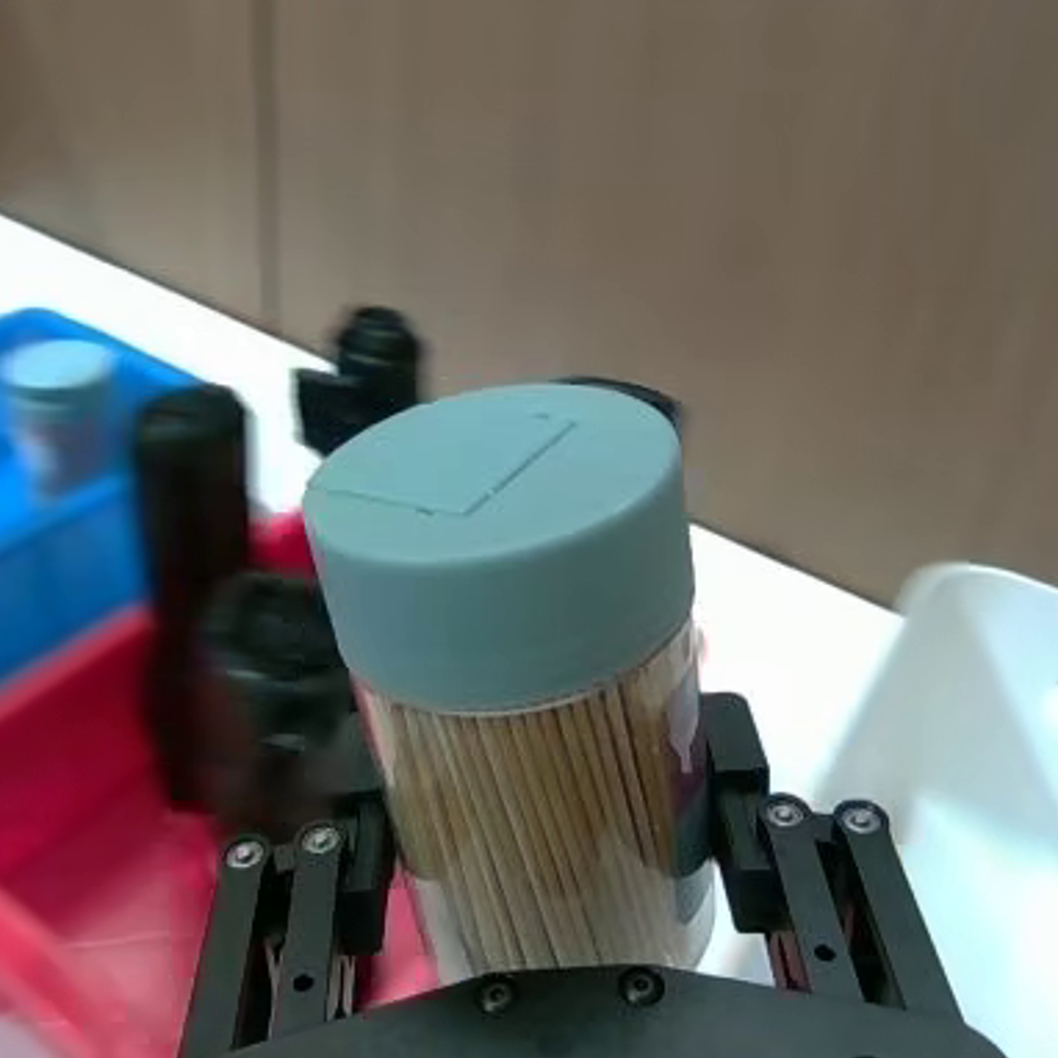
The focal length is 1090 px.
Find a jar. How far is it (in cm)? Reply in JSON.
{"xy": [499, 533], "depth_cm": 11.3}
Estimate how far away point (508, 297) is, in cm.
61.8
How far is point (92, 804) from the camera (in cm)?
39.6
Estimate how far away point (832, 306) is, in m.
0.511
